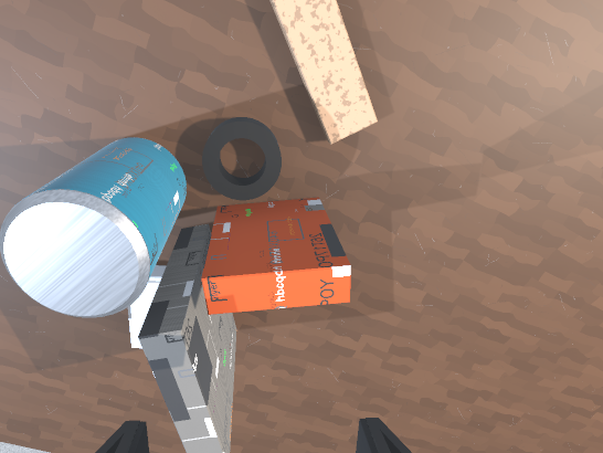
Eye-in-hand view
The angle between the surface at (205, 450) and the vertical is 90°.
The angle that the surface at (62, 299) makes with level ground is 0°.
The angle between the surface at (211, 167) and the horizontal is 0°.
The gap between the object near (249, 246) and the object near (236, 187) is 1 cm.
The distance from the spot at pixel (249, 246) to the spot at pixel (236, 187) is 6 cm.
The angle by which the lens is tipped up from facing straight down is 24°.
